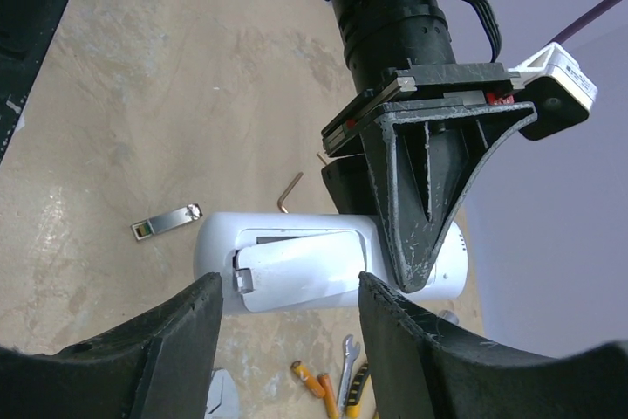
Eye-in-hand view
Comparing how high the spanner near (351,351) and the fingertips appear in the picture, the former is lower.
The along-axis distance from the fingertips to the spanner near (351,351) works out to 9.3 cm.
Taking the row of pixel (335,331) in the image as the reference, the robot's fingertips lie above it.
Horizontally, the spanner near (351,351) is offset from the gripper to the right.
